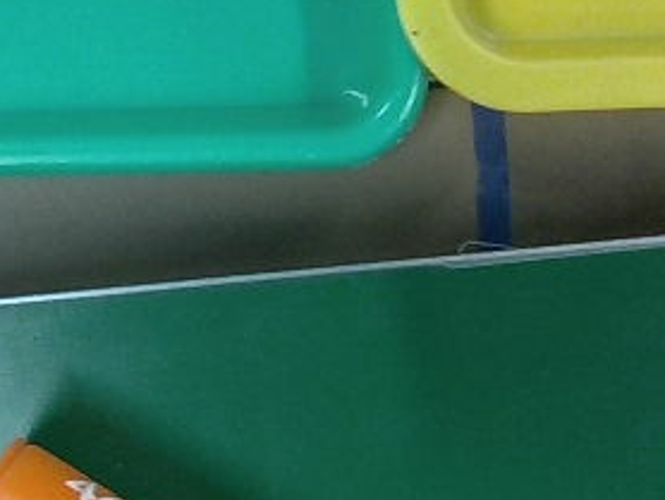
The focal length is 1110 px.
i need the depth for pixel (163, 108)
Close to 342mm.
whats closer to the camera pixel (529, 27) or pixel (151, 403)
It looks like pixel (151, 403) is nearer.
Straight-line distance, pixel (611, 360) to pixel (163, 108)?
Somewhere around 152mm.
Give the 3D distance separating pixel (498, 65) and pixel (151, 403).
Straight line: 135mm.
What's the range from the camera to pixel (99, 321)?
Looks like 278mm.
